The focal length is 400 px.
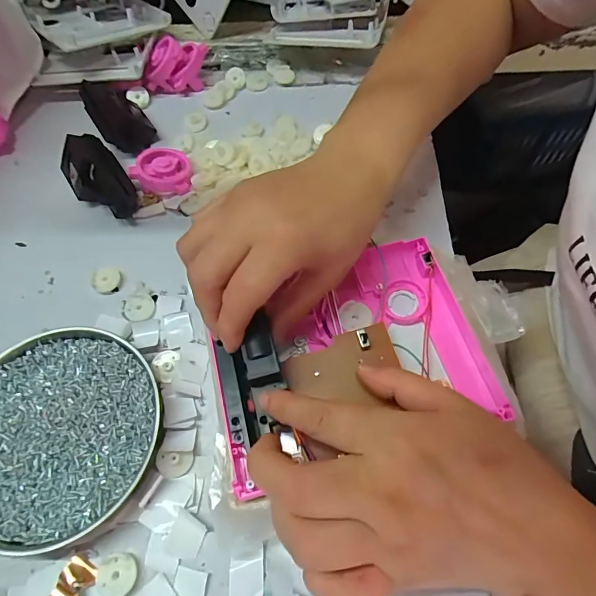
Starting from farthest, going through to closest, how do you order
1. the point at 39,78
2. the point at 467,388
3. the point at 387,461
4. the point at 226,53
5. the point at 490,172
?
the point at 490,172, the point at 226,53, the point at 39,78, the point at 467,388, the point at 387,461

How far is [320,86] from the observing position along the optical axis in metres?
0.45

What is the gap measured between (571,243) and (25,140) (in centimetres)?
49.3

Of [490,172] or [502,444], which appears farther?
[490,172]

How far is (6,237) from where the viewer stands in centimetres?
35.9

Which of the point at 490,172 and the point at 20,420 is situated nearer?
the point at 20,420

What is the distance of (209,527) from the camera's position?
25.1 centimetres

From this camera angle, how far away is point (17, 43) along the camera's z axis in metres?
0.41

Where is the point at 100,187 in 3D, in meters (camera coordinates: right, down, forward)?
(-0.174, -0.097, 0.355)

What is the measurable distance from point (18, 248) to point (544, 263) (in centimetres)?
46.7

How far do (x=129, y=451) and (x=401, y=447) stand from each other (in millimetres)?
181

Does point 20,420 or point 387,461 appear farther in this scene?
point 20,420

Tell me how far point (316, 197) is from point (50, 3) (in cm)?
47.7

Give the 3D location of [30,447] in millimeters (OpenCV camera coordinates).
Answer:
(-174, 97, 263)

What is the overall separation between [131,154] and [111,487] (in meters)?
0.31

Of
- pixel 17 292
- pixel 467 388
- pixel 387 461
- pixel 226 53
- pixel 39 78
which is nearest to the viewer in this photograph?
pixel 387 461

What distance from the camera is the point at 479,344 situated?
0.873ft

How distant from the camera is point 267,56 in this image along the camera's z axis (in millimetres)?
464

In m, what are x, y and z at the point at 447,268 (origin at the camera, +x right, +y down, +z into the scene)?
(0.106, -0.021, 0.286)

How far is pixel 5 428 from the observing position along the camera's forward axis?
263 mm

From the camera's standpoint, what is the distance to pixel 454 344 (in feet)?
0.87

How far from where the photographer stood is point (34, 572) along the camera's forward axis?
24.2 centimetres

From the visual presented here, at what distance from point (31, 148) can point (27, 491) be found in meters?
0.33
